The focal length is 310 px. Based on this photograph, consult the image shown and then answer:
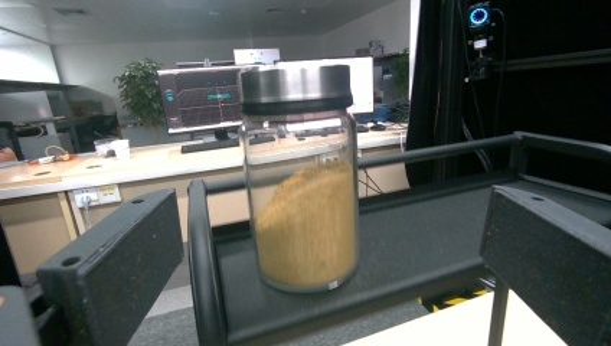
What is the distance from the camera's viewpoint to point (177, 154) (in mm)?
1513

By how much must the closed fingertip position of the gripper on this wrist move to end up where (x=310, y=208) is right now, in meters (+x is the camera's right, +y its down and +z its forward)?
(-0.007, 0.009, 0.032)

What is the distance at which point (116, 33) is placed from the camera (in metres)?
4.374

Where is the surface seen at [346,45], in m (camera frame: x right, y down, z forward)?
(0.667, -2.073, 5.061)

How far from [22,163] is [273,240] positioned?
2.034 m

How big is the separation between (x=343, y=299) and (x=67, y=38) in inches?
219.44

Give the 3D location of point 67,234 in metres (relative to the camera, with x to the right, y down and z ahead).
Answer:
(-1.008, 0.258, 1.312)

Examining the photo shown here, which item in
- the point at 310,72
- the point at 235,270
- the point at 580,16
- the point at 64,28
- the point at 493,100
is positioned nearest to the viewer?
the point at 310,72

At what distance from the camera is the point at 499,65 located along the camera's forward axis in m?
1.087

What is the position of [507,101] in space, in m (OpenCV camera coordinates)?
(0.721, -0.255, 1.105)

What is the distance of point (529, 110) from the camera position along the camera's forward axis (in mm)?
1059

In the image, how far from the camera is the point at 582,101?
911 mm

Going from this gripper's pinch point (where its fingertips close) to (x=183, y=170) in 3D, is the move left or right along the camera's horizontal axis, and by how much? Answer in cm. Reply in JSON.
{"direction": "left", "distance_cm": 52.5}

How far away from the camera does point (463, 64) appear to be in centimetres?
112.4

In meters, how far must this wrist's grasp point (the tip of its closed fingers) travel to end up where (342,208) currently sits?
0.041

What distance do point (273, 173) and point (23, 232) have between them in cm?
161.9

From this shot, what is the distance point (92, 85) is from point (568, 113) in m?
5.431

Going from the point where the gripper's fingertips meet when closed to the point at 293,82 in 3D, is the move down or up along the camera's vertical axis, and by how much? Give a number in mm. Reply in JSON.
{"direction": "up", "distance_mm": 47}

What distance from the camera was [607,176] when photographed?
86.8 cm

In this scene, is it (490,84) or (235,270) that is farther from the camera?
(490,84)

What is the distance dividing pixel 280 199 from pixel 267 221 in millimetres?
15

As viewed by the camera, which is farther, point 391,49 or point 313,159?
point 391,49

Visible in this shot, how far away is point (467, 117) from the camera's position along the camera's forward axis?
3.918 feet

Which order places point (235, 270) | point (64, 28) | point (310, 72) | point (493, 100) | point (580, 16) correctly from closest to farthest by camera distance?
point (310, 72)
point (235, 270)
point (580, 16)
point (493, 100)
point (64, 28)

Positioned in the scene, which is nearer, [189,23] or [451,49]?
[451,49]

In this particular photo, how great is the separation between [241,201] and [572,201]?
1.148m

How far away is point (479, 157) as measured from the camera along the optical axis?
3.937 feet
